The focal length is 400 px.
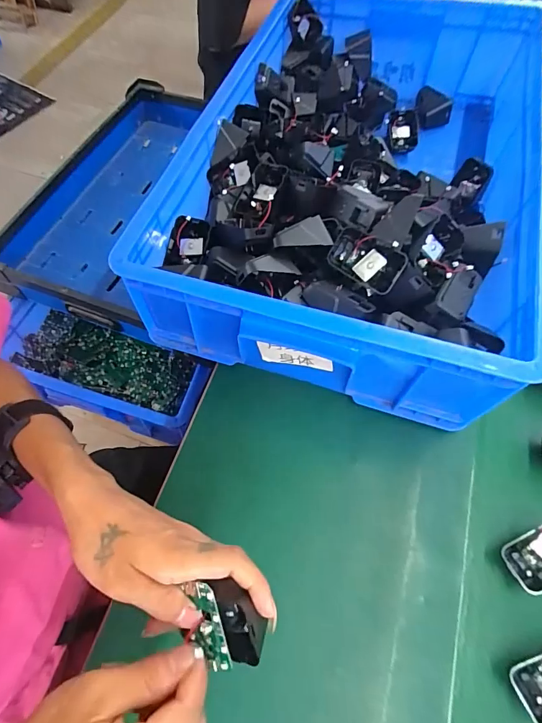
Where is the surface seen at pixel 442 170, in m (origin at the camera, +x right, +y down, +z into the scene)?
(0.283, -0.323, 0.711)

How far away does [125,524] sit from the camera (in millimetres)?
259

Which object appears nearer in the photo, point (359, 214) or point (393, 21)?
point (359, 214)

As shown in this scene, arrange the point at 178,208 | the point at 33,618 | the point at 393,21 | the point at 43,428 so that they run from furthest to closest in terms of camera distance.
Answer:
1. the point at 393,21
2. the point at 178,208
3. the point at 33,618
4. the point at 43,428

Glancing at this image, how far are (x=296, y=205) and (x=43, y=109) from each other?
2.133 metres

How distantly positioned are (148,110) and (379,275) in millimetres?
856

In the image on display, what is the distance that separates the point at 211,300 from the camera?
1.197ft

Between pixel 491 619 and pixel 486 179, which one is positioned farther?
pixel 486 179

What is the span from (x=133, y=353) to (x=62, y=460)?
48.5cm

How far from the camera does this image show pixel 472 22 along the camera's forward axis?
0.655 meters

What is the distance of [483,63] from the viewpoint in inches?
27.24

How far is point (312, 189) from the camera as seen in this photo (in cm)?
46.2

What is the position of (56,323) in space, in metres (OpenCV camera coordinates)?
(-0.434, -0.076, 0.750)

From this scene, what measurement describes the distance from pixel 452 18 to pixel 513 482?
68.6 cm

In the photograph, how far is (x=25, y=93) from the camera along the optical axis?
192.1cm

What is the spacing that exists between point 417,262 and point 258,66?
39.6 centimetres

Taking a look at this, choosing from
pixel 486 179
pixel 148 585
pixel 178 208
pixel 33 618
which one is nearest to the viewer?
pixel 148 585

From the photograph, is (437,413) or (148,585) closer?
(148,585)

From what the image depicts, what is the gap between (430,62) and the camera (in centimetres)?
70.8

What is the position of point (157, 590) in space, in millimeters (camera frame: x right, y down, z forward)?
(-75, 148, 248)

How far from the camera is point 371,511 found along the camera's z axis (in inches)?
16.14

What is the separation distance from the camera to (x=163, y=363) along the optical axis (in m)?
0.757

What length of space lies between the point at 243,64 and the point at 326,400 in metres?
0.480
